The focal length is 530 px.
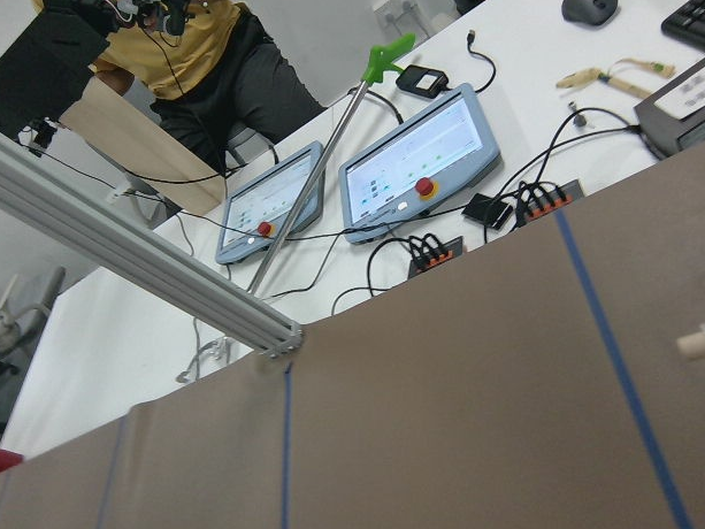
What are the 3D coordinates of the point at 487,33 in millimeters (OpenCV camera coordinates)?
(260, -446, 1023)

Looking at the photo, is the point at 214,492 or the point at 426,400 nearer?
the point at 426,400

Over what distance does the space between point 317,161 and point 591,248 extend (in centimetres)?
62.5

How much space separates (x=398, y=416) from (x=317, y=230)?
0.530m

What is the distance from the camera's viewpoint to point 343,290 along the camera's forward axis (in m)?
0.909

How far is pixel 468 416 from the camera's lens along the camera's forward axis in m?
0.530

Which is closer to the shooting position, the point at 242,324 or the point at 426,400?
the point at 426,400

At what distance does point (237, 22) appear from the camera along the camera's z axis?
5.106 feet

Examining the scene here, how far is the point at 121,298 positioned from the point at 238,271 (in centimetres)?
50.8

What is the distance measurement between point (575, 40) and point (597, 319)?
1.859ft

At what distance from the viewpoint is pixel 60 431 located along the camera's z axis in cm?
129.2

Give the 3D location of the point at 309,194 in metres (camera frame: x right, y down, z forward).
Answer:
(-0.085, -0.140, 1.067)

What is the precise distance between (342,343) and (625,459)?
358mm

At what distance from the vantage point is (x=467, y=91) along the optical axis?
35.95 inches

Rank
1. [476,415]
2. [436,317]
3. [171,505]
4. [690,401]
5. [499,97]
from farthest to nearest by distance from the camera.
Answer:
1. [499,97]
2. [171,505]
3. [436,317]
4. [476,415]
5. [690,401]

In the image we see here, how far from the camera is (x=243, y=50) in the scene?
1528 millimetres

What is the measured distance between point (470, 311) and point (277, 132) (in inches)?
41.80

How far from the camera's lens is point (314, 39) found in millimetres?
2393

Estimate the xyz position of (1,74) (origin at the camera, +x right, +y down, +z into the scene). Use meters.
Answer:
(-0.717, -0.389, 1.085)

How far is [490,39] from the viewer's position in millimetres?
1006

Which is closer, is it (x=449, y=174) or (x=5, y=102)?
(x=449, y=174)

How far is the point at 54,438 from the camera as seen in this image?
1296 millimetres

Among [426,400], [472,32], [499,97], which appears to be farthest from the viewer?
[472,32]
